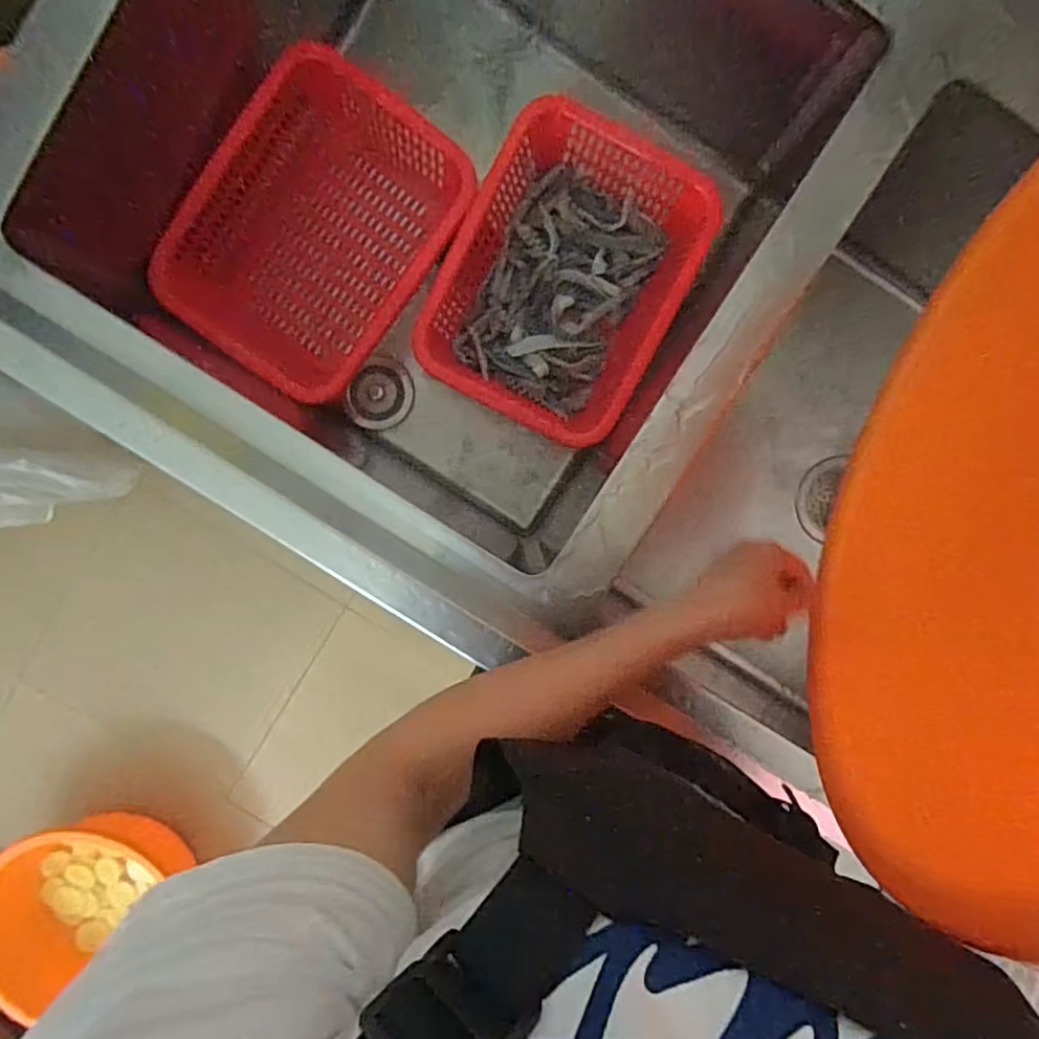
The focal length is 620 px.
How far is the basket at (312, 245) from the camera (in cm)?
67.7
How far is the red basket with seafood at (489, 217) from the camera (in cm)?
68.5
